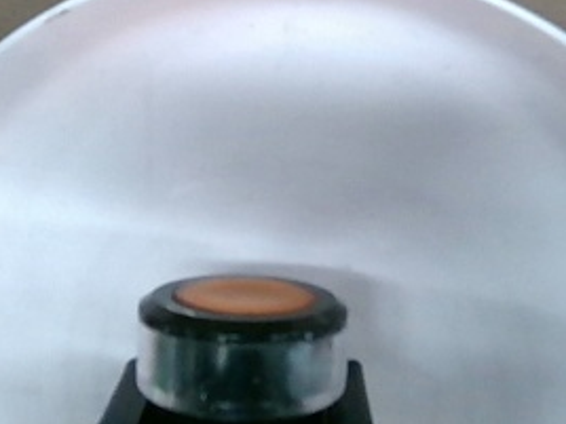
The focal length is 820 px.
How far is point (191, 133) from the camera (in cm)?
16.5
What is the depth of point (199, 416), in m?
0.13
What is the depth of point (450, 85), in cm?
15.5
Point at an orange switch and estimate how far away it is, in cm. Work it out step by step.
Location: (241, 344)
Endpoints: (138, 348), (338, 348)
Apparent size = 338 - 138 = 200 px
Real size ≈ 3.4 cm
Distance = focal length · real size / apparent size = 820 · 3.4 / 200 = 13.9 cm
